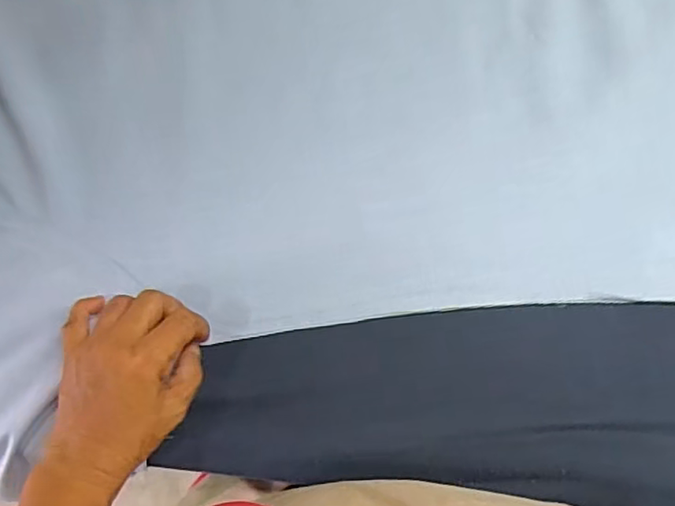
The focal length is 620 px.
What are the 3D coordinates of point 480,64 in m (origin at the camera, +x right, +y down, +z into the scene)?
(0.085, -0.115, 0.428)

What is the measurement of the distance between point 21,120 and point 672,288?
429 millimetres

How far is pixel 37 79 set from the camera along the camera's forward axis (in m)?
0.42

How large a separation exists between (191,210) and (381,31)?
0.552ft

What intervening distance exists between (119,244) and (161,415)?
126 mm

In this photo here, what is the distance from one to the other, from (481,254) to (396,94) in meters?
0.12

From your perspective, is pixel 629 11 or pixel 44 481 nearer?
pixel 44 481

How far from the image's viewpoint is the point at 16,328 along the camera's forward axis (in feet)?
1.29

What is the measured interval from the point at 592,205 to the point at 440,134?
10.1cm

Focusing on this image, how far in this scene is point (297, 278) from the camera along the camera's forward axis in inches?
16.27

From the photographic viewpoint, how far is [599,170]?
0.41 metres

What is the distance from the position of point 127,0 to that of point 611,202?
337 mm

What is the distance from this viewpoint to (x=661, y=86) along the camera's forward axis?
16.54 inches

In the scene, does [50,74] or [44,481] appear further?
[50,74]

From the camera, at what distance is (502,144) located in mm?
421

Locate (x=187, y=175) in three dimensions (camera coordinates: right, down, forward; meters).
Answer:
(-0.103, -0.051, 0.416)

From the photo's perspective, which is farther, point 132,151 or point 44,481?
point 132,151

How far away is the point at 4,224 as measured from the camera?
0.41 meters

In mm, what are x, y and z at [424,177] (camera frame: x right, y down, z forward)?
(52, -46, 421)

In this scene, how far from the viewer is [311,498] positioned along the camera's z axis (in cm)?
34.2

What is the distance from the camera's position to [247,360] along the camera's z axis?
39.9 cm
